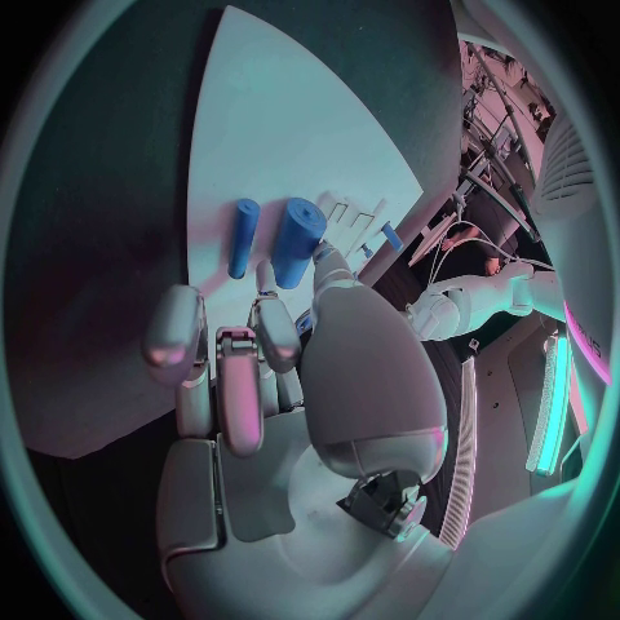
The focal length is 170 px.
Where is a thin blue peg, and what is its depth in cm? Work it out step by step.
Position in the image: (242, 237)
Endpoints: (237, 277), (249, 199)
Size in pixels = sqrt((249 - 237)^2 + (277 - 199)^2) = 79 px
Actual size ≈ 4.7 cm
Distance from the camera = focal length * actual size / size in pixels = 170 * 4.7 / 79 = 10.1 cm
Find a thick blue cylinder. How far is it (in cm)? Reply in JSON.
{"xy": [297, 242], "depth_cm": 12.0}
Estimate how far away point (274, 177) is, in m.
0.097
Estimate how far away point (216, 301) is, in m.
0.150
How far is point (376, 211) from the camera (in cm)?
21.0
